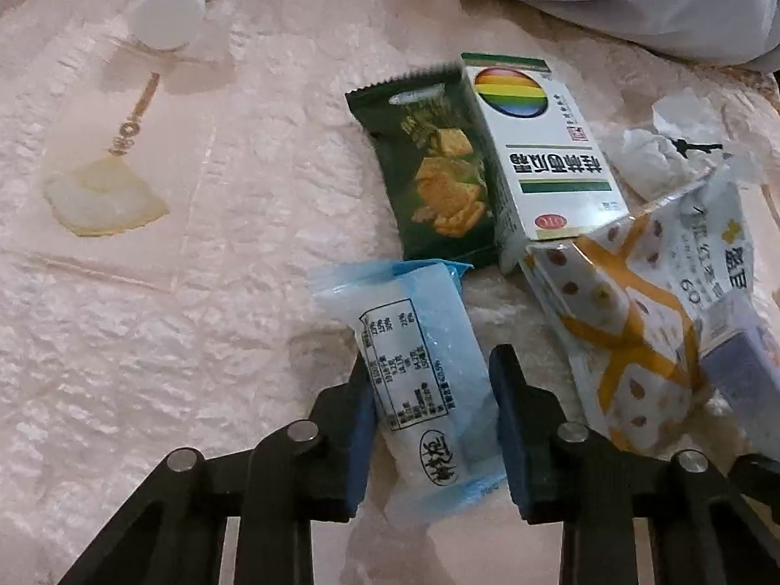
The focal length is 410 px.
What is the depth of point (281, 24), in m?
0.192
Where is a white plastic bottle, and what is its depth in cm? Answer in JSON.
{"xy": [168, 14], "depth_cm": 14.4}
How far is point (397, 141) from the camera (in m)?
0.156
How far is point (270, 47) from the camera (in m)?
0.187
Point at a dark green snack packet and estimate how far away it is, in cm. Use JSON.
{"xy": [417, 118], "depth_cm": 15.7}
